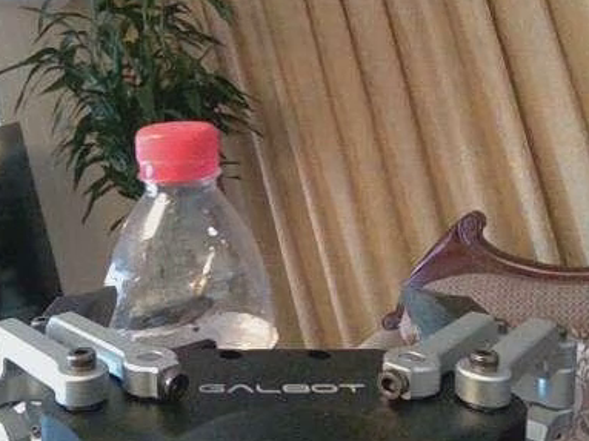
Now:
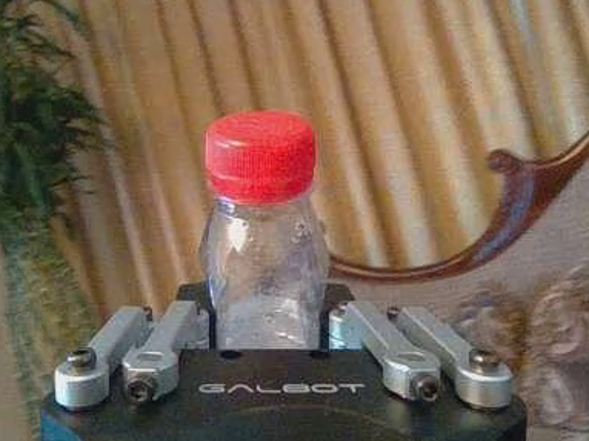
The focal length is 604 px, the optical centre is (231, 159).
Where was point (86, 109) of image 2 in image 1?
[232, 94]
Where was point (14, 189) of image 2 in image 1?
hidden
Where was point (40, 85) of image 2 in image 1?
[187, 71]
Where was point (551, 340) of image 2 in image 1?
out of view
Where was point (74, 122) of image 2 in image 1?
[220, 107]
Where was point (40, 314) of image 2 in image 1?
hidden
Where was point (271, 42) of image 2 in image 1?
[423, 18]
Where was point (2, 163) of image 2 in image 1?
hidden
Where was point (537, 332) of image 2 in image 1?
out of view
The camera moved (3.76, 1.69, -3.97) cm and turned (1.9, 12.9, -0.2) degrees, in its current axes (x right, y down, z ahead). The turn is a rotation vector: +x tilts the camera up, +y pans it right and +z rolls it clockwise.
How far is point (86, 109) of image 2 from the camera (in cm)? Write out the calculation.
Same point in image 1: (232, 94)
Lens distortion: small
Without the rotation = (232, 94) rotated by (-1.9, -12.9, 0.2) degrees = (94, 113)
Shift in x = 94 - 86 = 8 px, too small to triangulate
Depth by eye ≈ 217.9 cm
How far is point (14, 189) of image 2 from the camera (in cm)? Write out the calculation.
Same point in image 1: hidden, so can't triangulate
Depth by eye ≈ 206.7 cm
